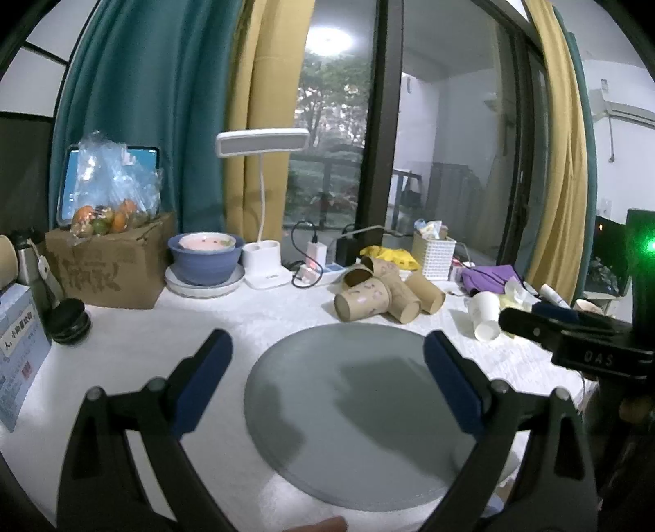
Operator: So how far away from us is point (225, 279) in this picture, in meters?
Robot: 0.49
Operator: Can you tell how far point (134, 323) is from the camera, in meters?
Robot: 0.31
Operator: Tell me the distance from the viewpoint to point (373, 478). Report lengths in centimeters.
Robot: 16
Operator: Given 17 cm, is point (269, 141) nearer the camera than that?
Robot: No
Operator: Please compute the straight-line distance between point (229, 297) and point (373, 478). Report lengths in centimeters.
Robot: 40
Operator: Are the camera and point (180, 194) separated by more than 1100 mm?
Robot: No
